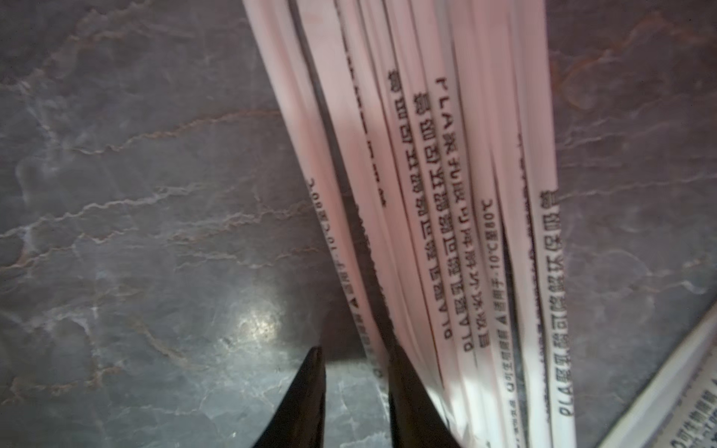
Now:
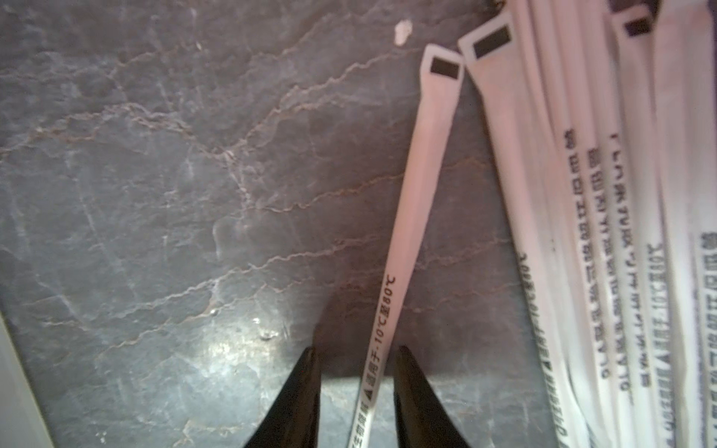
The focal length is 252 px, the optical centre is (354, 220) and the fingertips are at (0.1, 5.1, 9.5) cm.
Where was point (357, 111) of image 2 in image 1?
[168, 43]
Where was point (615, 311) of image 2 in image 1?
[452, 270]
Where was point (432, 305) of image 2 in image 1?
[269, 262]
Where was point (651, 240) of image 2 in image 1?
[484, 198]
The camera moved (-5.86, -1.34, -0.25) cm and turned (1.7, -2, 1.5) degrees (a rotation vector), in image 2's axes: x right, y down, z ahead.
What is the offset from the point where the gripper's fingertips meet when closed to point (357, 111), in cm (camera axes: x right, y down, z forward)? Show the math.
Match in image 1: (168, 43)
Lens distortion: small
With the camera's turn undone = (168, 43) rotated by (-1.7, 2, -1.5) degrees = (180, 63)
Shift in x = 180 - 357 = -177 px
Pixels from centre = 180 - 354 = -174 px
Depth = (focal length * move right - pixels from centre * move ahead) / shift = (252 * (-5.86) - (-174) * (-0.25)) / (-177) = (-1476.72 - 43.5) / (-177) = -1520.22 / (-177) = 8.6 cm
Right of the camera: about 0.1 cm
Down from the camera: about -3.5 cm
From the fingertips = (right, down, depth) - fingertips = (0.1, -3.5, 8.6) - (0.1, 5.1, 9.5) = (0.0, -8.6, -0.9) cm
Would closing now pinch that exact spot? no
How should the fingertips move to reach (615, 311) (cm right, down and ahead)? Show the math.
Match in image 1: (452, 270)
Lens distortion: small
With the camera's turn undone = (452, 270) rotated by (-1.7, 2, -1.5) degrees = (464, 276)
Shift in x = 464 - 615 = -151 px
Pixels from centre = 464 - 354 = 110 px
Depth = (focal length * move right - pixels from centre * move ahead) / shift = (252 * (-5.86) - 110 * (-0.25)) / (-151) = (-1476.72 - (-27.5)) / (-151) = -1449.22 / (-151) = 9.6 cm
Right of the camera: about 10.0 cm
Down from the camera: about 3.2 cm
From the fingertips = (right, down, depth) - fingertips = (10.0, 3.2, 9.6) - (0.1, 5.1, 9.5) = (9.9, -1.9, 0.1) cm
Would closing now pinch that exact spot? no
